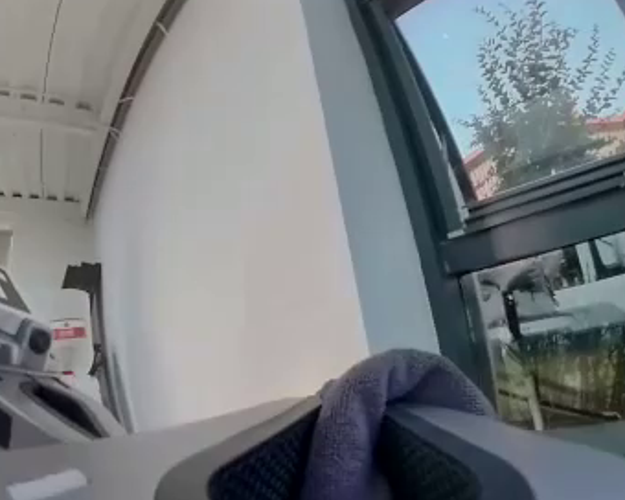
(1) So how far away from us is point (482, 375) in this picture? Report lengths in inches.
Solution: 21.1 inches
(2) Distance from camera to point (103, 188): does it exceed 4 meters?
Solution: no
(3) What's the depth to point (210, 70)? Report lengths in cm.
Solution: 75.9 centimeters
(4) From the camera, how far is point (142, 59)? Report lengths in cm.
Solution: 162.6 centimeters
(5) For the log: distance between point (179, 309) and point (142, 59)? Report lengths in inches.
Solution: 74.2 inches
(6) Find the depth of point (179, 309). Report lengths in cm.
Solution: 78.8 centimeters
